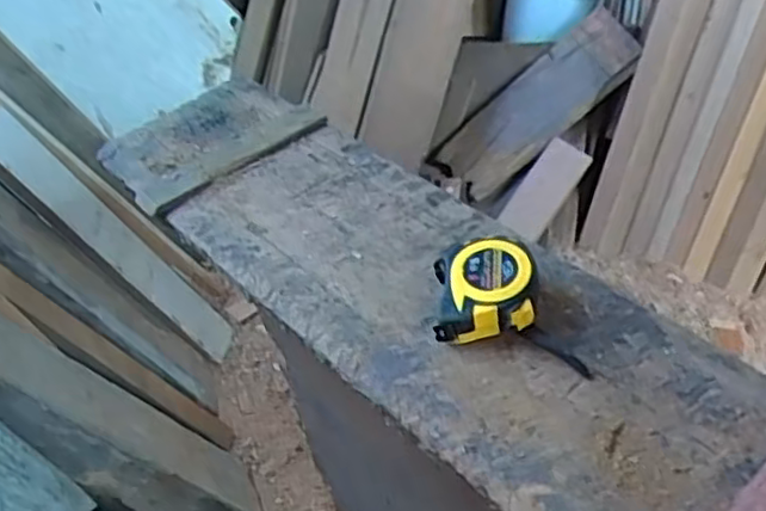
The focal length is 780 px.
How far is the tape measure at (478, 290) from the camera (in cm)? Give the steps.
Edges: (485, 236), (485, 339)
Physical span ≈ 7.1 cm
Apparent span = 339 − 236 = 103 px
Distance = focal length × physical span ÷ apparent span = 780 × 7.1 ÷ 103 = 53.8 cm
